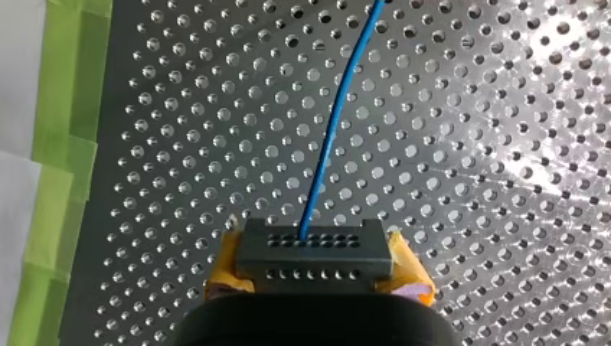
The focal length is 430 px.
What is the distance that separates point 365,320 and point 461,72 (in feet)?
0.878

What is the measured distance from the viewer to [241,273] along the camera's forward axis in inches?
4.59

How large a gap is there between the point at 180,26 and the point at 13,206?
0.195m

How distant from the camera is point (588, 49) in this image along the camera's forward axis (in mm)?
295

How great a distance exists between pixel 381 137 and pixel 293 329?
0.251 m

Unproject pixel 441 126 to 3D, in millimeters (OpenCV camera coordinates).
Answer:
(96, -42, 310)

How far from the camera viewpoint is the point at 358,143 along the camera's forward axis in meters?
0.317

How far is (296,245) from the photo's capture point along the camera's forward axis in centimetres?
12.0

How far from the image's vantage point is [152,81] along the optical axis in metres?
0.322

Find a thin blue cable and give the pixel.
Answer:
(329, 144)

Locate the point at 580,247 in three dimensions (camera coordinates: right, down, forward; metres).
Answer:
(0.194, 0.044, 0.310)

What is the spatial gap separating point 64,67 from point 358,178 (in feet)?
0.769

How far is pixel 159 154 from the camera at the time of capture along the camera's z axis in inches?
12.90

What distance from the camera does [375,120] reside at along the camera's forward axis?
31.1cm

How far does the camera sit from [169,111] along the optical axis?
323 mm

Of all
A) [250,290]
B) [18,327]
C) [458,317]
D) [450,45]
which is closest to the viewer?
[250,290]

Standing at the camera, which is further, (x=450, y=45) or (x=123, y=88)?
(x=123, y=88)

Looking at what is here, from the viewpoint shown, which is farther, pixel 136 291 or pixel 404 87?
pixel 136 291
